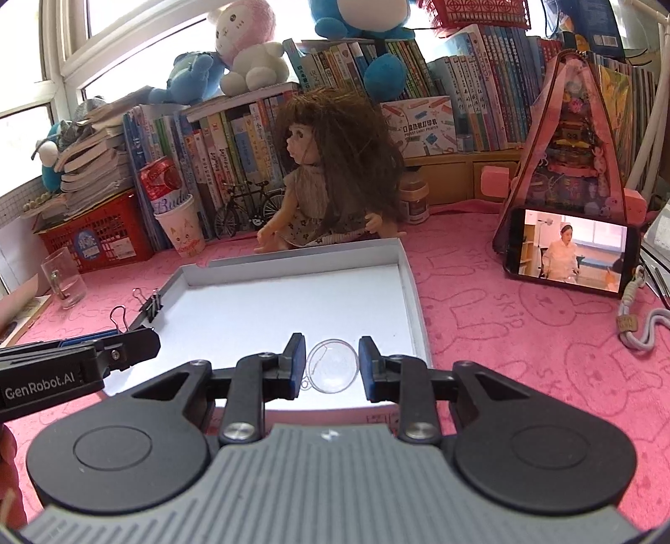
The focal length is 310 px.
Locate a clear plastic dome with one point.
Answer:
(333, 365)

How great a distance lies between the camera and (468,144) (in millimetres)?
453

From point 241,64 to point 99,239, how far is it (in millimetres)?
482

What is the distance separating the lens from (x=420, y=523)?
0.107ft

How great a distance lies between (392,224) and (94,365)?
1.276 ft

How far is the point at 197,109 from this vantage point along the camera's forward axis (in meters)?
0.481

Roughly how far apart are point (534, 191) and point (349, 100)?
25.0 centimetres

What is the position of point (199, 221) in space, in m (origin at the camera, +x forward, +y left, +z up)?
(0.530, 0.242, 0.084)

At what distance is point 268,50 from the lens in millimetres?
464

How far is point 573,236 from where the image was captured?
258mm

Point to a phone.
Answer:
[570,252]

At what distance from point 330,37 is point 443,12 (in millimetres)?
210

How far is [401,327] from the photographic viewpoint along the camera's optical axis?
0.914 ft

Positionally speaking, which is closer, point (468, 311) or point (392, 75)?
point (468, 311)

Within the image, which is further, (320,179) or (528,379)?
(320,179)

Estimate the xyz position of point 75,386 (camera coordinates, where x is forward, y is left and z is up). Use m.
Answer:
(0.089, 0.106, -0.049)

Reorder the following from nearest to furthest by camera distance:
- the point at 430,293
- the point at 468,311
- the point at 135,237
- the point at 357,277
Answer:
1. the point at 468,311
2. the point at 430,293
3. the point at 357,277
4. the point at 135,237

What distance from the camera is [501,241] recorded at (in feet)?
1.080

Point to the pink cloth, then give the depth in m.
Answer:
(524,322), 0.247 m

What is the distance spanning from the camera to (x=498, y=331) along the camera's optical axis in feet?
0.811
